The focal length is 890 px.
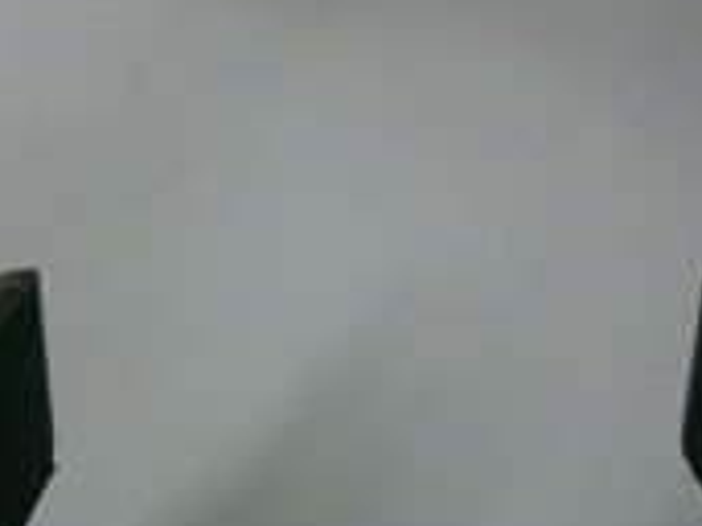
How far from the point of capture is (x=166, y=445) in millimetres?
154

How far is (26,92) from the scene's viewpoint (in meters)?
0.194

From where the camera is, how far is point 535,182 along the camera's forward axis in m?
0.211

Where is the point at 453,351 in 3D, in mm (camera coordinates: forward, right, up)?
(179, 20, -18)

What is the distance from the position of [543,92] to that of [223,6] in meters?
0.084

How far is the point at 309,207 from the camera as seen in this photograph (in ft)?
0.630

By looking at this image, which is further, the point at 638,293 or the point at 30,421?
the point at 638,293

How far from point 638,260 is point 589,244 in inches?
0.46

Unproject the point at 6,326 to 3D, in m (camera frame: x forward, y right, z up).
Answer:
(0.087, -0.034, -0.006)

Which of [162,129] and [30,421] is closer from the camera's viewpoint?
[30,421]

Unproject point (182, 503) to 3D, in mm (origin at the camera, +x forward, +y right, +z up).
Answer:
(149, -29, -41)

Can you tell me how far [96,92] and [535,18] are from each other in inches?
4.79

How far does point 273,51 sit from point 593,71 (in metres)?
0.086

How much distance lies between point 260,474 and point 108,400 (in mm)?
30

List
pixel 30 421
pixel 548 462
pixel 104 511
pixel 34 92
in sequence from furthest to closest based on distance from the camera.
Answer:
pixel 34 92 → pixel 548 462 → pixel 104 511 → pixel 30 421

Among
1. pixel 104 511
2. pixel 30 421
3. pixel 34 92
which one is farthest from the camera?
pixel 34 92

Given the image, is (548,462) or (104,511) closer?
(104,511)

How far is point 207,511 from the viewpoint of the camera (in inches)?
5.88

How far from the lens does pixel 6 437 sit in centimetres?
8.6

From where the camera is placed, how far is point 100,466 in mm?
149

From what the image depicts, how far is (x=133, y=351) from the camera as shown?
0.163 m

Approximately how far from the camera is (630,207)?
0.212 meters

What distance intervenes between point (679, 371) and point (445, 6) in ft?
0.376
